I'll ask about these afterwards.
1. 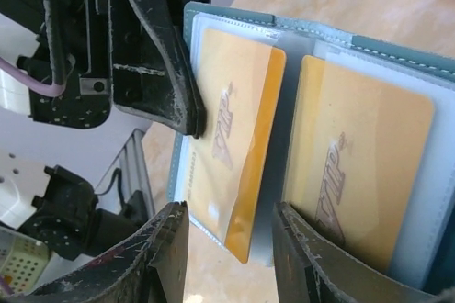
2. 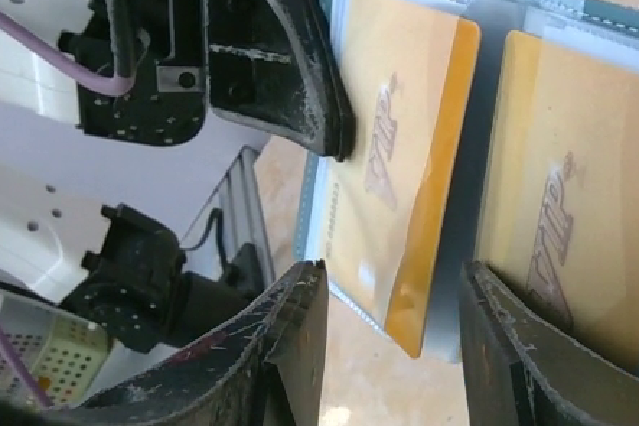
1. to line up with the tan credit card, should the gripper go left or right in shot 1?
right
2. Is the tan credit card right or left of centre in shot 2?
right
